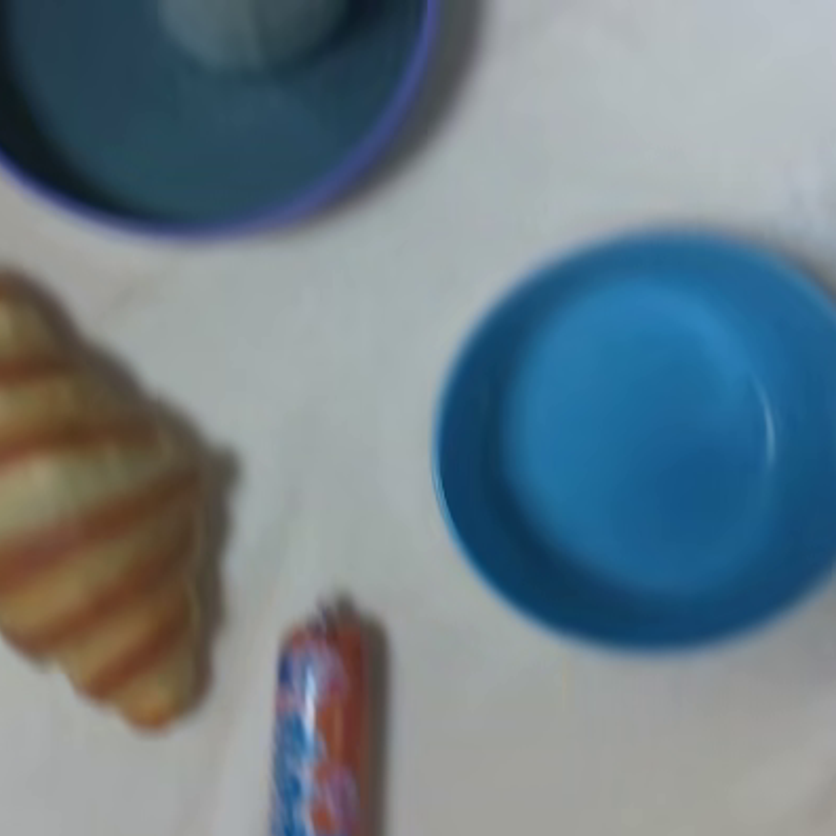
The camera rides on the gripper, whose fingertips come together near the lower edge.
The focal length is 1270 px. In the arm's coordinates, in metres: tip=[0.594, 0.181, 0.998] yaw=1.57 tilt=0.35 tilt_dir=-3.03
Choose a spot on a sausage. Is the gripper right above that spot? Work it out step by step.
Sausage: pixel (319, 811)
Going straight down, the gripper lands at: (348, 561)
Error right in the picture ~ -0.009 m
Error up in the picture ~ -0.070 m
Picture right, in the arm's axes = (cos(yaw), sin(yaw)) = (cos(1.57), sin(1.57)) = (0.001, 1.000)
Picture up, in the arm's axes = (-sin(yaw), cos(yaw)) = (-1.000, 0.001)
Move = error right * picture right + error up * picture up = -0.009 * (0.001, 1.000) + (-0.070) * (-1.000, 0.001) = (0.070, -0.009) m
Target = tip + move = (0.594, 0.181) + (0.070, -0.009) = (0.664, 0.172) m
Distance to move = sqrt(0.070**2 + (-0.009)**2) = 0.071 m
Lined up (within 0.02 m)? 0.071 >= 0.02, so no
